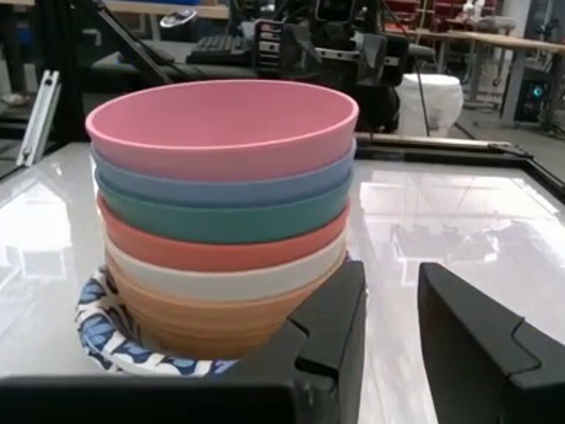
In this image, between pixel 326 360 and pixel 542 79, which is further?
pixel 542 79

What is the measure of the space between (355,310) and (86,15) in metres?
0.77

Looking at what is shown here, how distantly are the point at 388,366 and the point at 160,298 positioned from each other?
194mm

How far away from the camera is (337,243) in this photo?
272 mm

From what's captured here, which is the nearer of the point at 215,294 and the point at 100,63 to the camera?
the point at 215,294

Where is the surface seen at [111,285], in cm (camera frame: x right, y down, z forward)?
(-10.6, 4.6, 31.0)

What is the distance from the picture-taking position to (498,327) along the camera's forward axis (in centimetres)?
6.7

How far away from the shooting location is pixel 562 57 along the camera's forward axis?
415.9cm

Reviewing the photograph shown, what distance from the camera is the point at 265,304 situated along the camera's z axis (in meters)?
0.25

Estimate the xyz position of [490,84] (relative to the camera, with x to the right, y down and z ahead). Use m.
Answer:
(2.297, -1.407, 4.902)

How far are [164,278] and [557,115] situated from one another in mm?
5013

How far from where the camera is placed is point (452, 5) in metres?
4.88

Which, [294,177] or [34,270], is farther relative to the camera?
[34,270]

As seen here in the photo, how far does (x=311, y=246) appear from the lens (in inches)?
9.92

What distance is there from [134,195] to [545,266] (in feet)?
1.47

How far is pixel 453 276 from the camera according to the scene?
0.09 m

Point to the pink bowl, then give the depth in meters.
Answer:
(222, 128), 0.346 meters

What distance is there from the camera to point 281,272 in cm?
24.7
